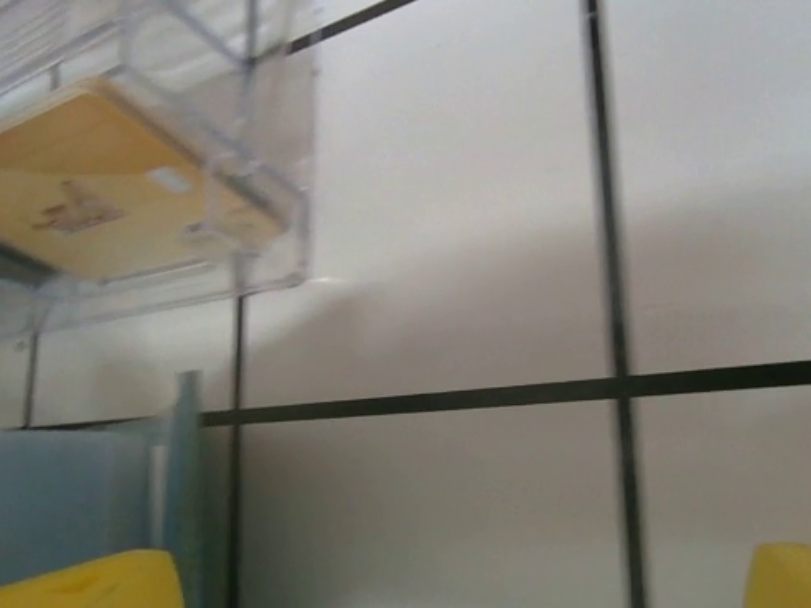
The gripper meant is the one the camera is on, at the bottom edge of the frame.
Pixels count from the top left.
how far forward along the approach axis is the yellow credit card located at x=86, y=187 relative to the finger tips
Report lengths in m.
Estimated 0.086m.
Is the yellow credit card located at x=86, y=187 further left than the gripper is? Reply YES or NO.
YES
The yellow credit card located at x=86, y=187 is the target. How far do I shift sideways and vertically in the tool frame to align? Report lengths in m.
It's 0.088m to the left and 0.036m up in the gripper's frame.
